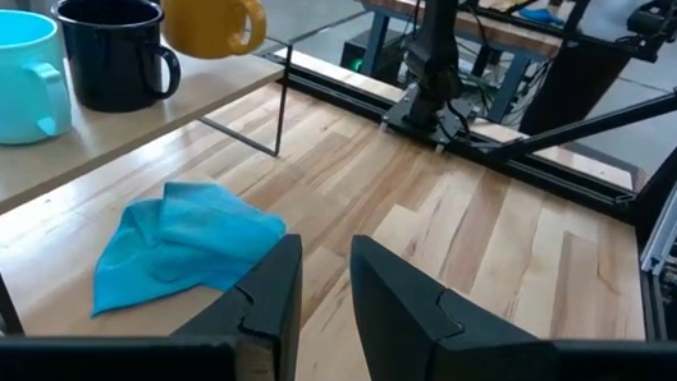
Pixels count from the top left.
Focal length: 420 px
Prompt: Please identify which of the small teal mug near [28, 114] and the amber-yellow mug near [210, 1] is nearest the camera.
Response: the small teal mug

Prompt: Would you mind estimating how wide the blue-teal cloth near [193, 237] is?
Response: 19.9 centimeters

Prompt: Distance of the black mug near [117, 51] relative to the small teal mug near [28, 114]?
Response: 9.5 centimeters

